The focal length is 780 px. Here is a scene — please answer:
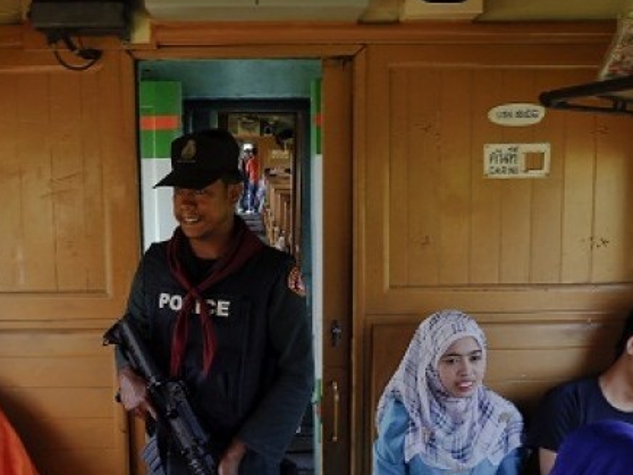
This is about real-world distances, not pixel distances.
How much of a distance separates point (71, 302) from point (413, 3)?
1741 millimetres

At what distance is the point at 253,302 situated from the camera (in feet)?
9.20

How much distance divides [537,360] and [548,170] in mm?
762

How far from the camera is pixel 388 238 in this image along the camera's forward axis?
10.2 feet

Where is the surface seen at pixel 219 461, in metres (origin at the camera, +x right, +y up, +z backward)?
(-0.34, -0.78, -2.70)

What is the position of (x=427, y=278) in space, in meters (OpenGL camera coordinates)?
(0.44, -0.16, -3.15)

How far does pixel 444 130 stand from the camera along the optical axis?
10.2 feet

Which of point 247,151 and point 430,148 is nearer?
point 430,148

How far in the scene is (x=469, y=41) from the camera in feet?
10.2

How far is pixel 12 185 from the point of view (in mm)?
3016

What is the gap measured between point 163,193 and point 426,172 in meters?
1.95

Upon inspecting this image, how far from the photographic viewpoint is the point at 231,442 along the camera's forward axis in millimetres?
2752

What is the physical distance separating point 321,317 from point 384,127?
0.81 metres

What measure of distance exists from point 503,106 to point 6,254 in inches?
80.0

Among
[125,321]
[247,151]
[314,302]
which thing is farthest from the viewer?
[247,151]

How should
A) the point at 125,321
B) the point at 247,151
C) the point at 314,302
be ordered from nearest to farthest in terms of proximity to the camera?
the point at 125,321 < the point at 314,302 < the point at 247,151

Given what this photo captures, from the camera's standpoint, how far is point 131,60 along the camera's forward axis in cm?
301

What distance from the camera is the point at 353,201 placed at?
123 inches

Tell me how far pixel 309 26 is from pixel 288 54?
0.14 metres

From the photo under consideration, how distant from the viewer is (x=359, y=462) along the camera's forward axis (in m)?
3.19

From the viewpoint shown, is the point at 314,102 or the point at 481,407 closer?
the point at 481,407

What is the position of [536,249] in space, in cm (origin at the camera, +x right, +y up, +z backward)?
(88, -5, -319)
